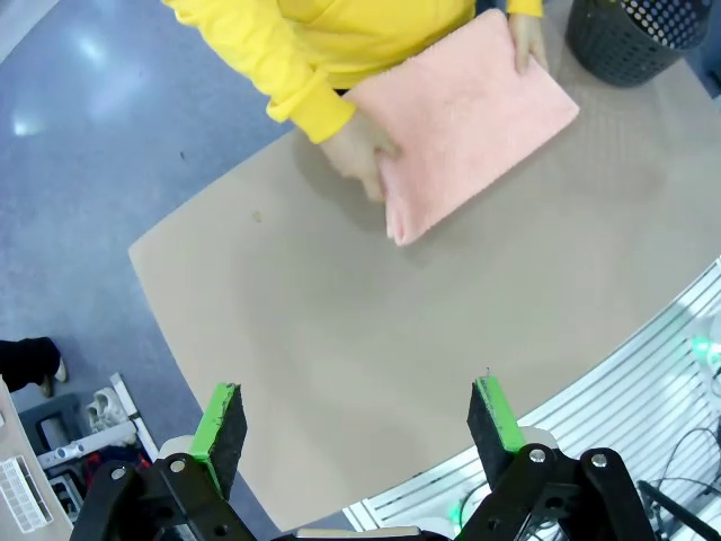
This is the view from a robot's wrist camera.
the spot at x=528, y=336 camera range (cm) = 60.4
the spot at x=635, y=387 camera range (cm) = 70.0
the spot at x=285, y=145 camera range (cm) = 67.2
